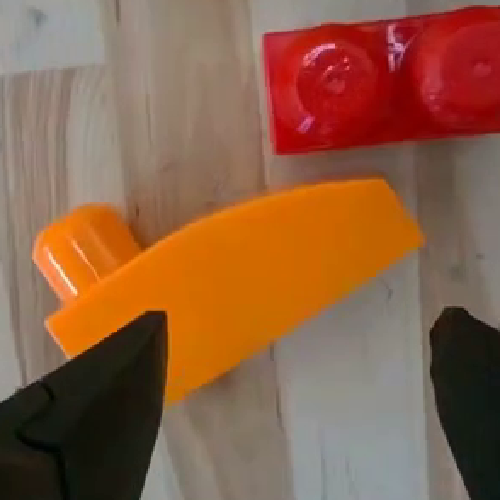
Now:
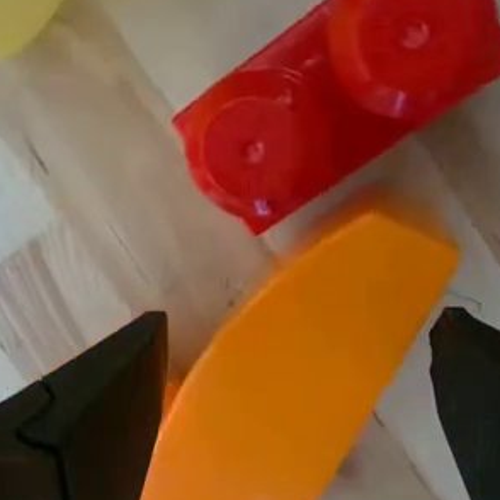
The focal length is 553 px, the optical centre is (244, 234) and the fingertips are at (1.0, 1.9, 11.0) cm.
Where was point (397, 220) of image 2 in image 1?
[395, 194]
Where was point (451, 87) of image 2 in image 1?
[471, 120]
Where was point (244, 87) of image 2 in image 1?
[350, 38]
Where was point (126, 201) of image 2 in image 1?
[172, 80]
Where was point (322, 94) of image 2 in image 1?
[396, 74]
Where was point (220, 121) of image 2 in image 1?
[323, 51]
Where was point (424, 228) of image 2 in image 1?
[405, 212]
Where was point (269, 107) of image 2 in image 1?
[361, 62]
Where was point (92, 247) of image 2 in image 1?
[120, 100]
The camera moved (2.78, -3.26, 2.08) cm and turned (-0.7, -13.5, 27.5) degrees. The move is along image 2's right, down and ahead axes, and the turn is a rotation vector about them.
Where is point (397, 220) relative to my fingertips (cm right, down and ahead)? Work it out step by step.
Match in image 1: (395, 194)
Lens distortion: small
Corrected for the turn = (395, 194) rotated by (0.7, 13.5, -27.5) degrees = (500, 79)
Shift in y = 79 - 220 = -141 px
Pixels from centre = 79 - 234 = -155 px
Depth = (focal length * move down - pixels from centre * move ahead) / shift = (553 * (-3.26) - (-155) * 2.08) / (-141) = (-1802.78 - (-322.4)) / (-141) = -1480.38 / (-141) = 10.5 cm
Right of the camera = (x - centre x) * depth / focal length = (397 - 244) * 10.5 / 553 = 2.9 cm
Down from the camera = (y - centre y) * depth / focal length = (220 - 234) * 10.5 / 553 = -0.3 cm
From the fingertips = (right, down, depth) - fingertips = (2.9, -0.3, 10.5) - (1.0, 1.9, 11.0) = (1.9, -2.2, -0.5) cm
Would the fingertips close on that exact spot? no
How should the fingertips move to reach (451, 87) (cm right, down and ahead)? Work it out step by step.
Match in image 1: (471, 120)
Lens distortion: small
Corrected for the turn = (471, 120) rotated by (0.7, 13.5, -27.5) degrees = (543, -38)
Shift in y = -38 - 87 = -125 px
Pixels from centre = -38 - 234 = -272 px
Depth = (focal length * move down - pixels from centre * move ahead) / shift = (553 * (-3.26) - (-272) * 2.08) / (-125) = (-1802.78 - (-565.76)) / (-125) = -1237.02 / (-125) = 9.9 cm
Right of the camera = (x - centre x) * depth / focal length = (451 - 244) * 9.9 / 553 = 3.7 cm
Down from the camera = (y - centre y) * depth / focal length = (87 - 234) * 9.9 / 553 = -2.6 cm
From the fingertips = (right, down, depth) - fingertips = (3.7, -2.6, 9.9) - (1.0, 1.9, 11.0) = (2.7, -4.5, -1.1) cm
Would the fingertips close on that exact spot? no
